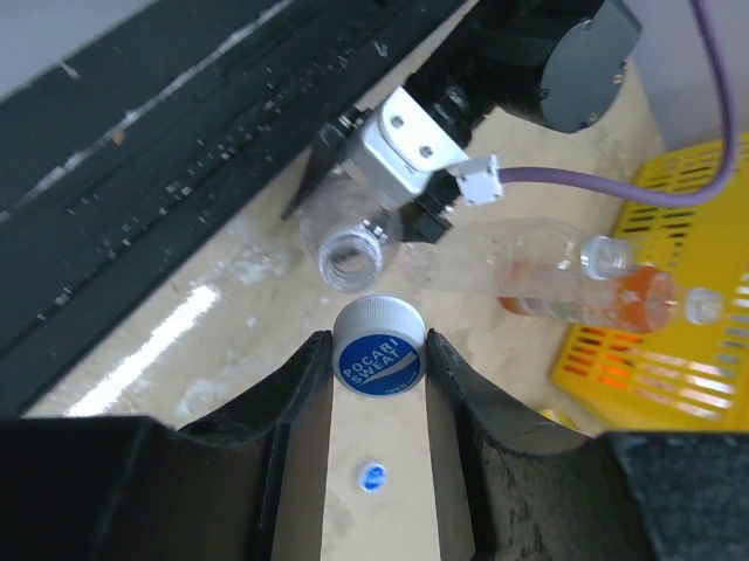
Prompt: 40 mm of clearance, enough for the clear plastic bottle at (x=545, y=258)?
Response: no

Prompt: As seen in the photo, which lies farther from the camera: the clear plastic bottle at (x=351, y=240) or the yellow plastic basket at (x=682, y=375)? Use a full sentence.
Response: Between the clear plastic bottle at (x=351, y=240) and the yellow plastic basket at (x=682, y=375), the greater distance from the camera belongs to the yellow plastic basket.

